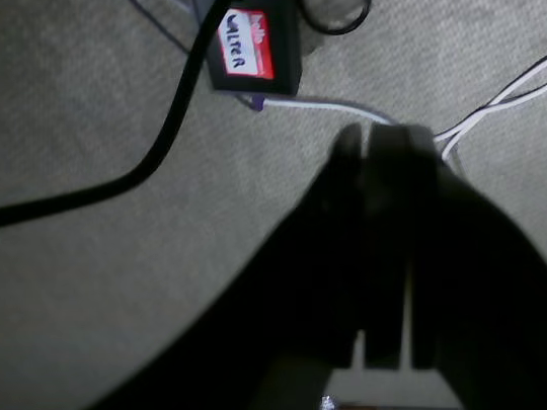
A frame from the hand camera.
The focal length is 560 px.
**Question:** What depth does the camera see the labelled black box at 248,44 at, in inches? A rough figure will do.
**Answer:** around 23 in

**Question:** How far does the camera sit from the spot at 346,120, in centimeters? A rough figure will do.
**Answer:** around 73 cm

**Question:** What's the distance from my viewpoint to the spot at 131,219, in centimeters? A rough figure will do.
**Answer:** around 95 cm

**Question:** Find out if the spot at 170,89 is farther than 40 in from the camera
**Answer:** no

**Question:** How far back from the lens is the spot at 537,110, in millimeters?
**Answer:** around 668 mm

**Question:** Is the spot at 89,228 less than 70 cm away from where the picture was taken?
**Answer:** no

